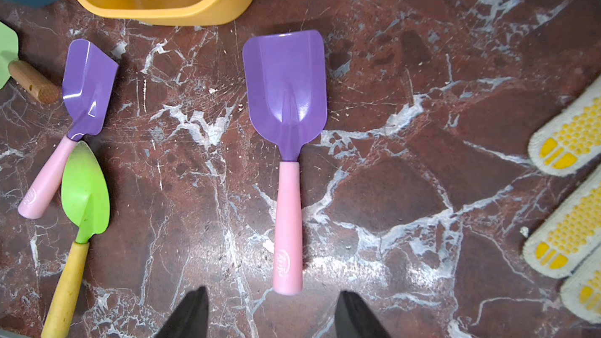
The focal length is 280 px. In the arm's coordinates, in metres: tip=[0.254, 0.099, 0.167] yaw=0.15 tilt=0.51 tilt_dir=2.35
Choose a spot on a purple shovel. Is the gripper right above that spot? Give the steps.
Purple shovel: pixel (90, 71)
Where the gripper would land: (329, 191)
Offset right in the image ≈ -0.251 m
Offset up in the image ≈ 0.105 m
Image right, in the arm's axes = (cos(yaw), sin(yaw)) = (cos(0.15), sin(0.15)) = (0.989, 0.149)
Image up, in the arm's axes = (-sin(yaw), cos(yaw)) = (-0.149, 0.989)
Move = offset right × image right + offset up × image up = -0.251 × (0.989, 0.149) + 0.105 × (-0.149, 0.989) = (-0.264, 0.066) m
Goal = tip + move = (0.254, 0.099) + (-0.264, 0.066) = (-0.010, 0.165) m
Length of the move = √((-0.264)² + 0.066²) = 0.272 m
Lined up (within 0.02 m)? 0.272 ≥ 0.02, so no
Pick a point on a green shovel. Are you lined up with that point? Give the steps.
Green shovel: pixel (84, 190)
Where the gripper would land: (329, 191)
Offset right in the image ≈ -0.278 m
Offset up in the image ≈ -0.019 m
Image right, in the arm's axes = (cos(yaw), sin(yaw)) = (cos(0.15), sin(0.15)) = (0.989, 0.149)
Image up, in the arm's axes = (-sin(yaw), cos(yaw)) = (-0.149, 0.989)
Move = offset right × image right + offset up × image up = -0.278 × (0.989, 0.149) + (-0.019) × (-0.149, 0.989) = (-0.272, -0.060) m
Goal = tip + move = (0.254, 0.099) + (-0.272, -0.060) = (-0.018, 0.039) m
Length of the move = √((-0.272)² + (-0.060)²) = 0.279 m
Lined up (within 0.02 m)? 0.279 ≥ 0.02, so no
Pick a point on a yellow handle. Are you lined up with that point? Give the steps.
Yellow handle: pixel (65, 299)
Where the gripper would land: (329, 191)
Offset right in the image ≈ -0.286 m
Offset up in the image ≈ -0.130 m
Image right, in the arm's axes = (cos(yaw), sin(yaw)) = (cos(0.15), sin(0.15)) = (0.989, 0.149)
Image up, in the arm's axes = (-sin(yaw), cos(yaw)) = (-0.149, 0.989)
Move = offset right × image right + offset up × image up = -0.286 × (0.989, 0.149) + (-0.130) × (-0.149, 0.989) = (-0.263, -0.171) m
Goal = tip + move = (0.254, 0.099) + (-0.263, -0.171) = (-0.009, -0.072) m
Length of the move = √((-0.263)² + (-0.171)²) = 0.314 m
Lined up (within 0.02 m)? 0.314 ≥ 0.02, so no
